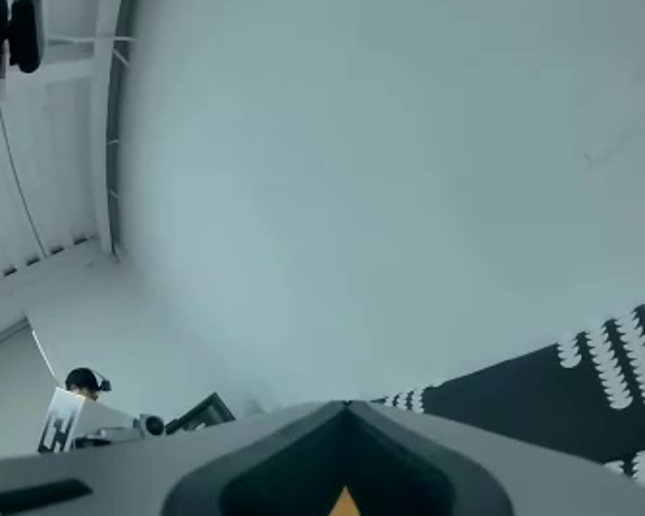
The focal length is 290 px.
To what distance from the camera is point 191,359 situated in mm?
2195

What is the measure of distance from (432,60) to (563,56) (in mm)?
237

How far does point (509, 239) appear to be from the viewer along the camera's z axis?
0.506 m

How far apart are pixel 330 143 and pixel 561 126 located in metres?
0.505

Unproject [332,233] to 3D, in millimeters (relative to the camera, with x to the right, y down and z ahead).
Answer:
(26, -67, 808)

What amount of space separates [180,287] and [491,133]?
1.931m

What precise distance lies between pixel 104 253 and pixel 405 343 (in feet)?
9.719

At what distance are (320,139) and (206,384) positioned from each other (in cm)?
209.4

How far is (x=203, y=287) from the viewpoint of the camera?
1.570 m

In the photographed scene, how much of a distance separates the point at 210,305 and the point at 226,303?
0.207 metres

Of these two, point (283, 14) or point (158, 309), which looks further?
point (158, 309)

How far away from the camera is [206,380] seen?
2129 millimetres

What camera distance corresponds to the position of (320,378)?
1.150 m

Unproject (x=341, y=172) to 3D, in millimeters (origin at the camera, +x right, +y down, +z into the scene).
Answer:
(46, -215, 713)

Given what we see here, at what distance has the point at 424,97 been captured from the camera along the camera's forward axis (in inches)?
20.21

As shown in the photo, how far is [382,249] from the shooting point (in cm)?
71.9

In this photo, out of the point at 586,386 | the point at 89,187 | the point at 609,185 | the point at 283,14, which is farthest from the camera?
the point at 89,187

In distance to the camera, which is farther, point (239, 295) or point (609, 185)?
point (239, 295)

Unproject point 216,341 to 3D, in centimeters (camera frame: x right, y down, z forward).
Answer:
(-68.8, 53.6, 180.9)

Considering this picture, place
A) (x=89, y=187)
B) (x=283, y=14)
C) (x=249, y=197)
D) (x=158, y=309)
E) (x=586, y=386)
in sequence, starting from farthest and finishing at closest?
(x=158, y=309)
(x=89, y=187)
(x=249, y=197)
(x=283, y=14)
(x=586, y=386)

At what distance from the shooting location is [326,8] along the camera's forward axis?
0.560 m

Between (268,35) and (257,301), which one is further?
(257,301)

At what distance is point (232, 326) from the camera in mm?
1519
